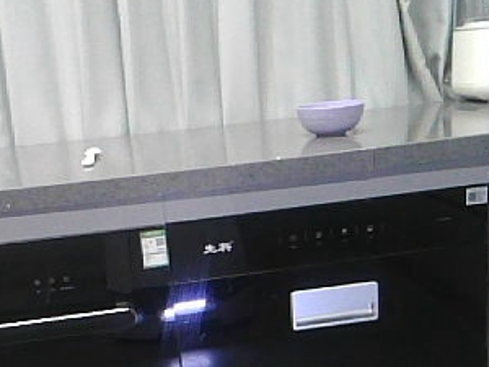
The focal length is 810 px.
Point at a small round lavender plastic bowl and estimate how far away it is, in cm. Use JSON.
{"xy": [326, 118], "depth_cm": 152.2}
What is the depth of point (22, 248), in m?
1.343
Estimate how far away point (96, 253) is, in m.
1.366
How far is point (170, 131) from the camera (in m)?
1.888
